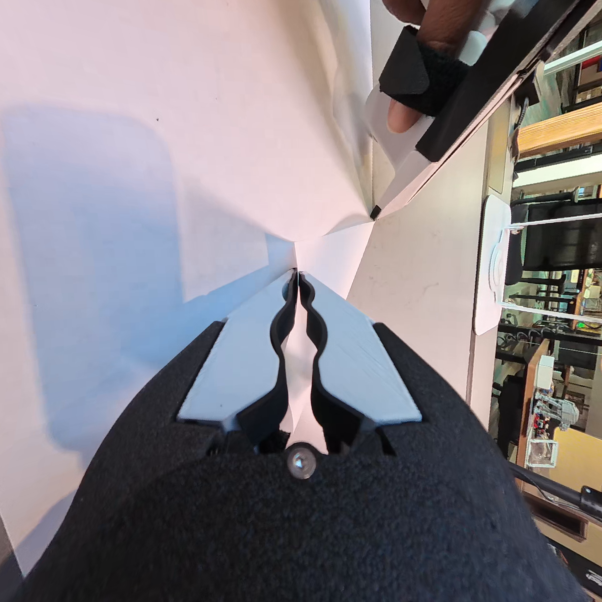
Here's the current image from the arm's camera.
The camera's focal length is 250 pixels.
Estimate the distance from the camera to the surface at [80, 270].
about 3.6 in

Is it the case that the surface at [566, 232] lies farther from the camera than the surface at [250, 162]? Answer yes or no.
yes

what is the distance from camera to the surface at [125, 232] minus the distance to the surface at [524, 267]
about -71.3 in

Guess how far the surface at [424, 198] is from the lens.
about 10.1 in

